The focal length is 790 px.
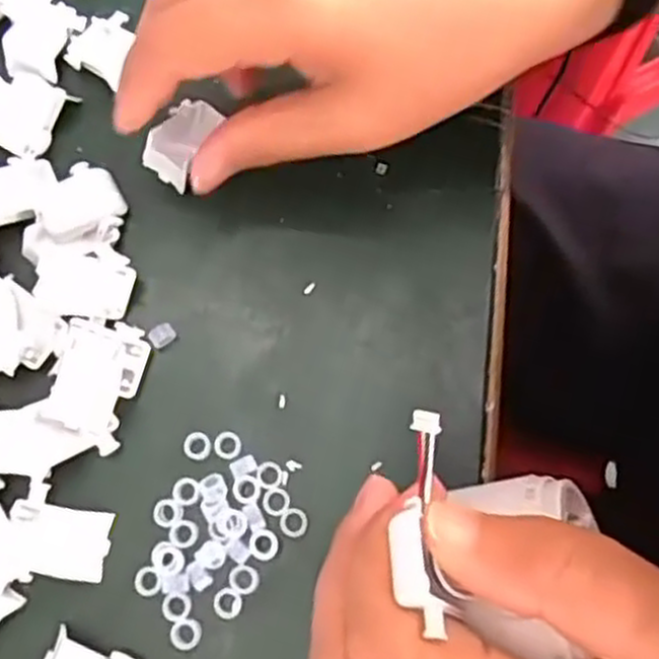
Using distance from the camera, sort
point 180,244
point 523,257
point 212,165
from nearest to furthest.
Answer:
point 212,165, point 180,244, point 523,257

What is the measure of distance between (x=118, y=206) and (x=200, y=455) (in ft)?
0.315

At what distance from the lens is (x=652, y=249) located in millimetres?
435

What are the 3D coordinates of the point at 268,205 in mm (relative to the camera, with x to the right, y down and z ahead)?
(-23, -47, 294)

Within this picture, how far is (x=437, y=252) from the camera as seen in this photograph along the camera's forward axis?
0.290 metres

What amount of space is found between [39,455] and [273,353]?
86 mm

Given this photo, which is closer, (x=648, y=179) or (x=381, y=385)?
(x=381, y=385)

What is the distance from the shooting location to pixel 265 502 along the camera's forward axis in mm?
266

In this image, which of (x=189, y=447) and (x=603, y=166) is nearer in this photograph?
(x=189, y=447)

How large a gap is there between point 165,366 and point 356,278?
7.5 cm

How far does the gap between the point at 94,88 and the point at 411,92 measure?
141 mm

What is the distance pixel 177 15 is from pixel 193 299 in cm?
10.4

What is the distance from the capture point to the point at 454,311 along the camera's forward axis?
0.934 ft

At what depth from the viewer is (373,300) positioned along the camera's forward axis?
28.6cm

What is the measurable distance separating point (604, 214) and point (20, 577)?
0.336 meters

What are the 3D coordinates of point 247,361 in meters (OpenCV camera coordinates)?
(-0.029, 0.011, 0.281)

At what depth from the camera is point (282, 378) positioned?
28.0 centimetres

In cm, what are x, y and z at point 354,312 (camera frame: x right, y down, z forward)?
(0.8, -0.7, 28.5)

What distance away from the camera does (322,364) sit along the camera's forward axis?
28.2 centimetres

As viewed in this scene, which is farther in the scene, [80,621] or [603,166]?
[603,166]

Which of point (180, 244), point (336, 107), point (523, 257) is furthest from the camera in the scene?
point (523, 257)

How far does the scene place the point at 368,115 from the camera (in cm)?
23.6

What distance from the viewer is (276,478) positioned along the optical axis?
0.884 ft
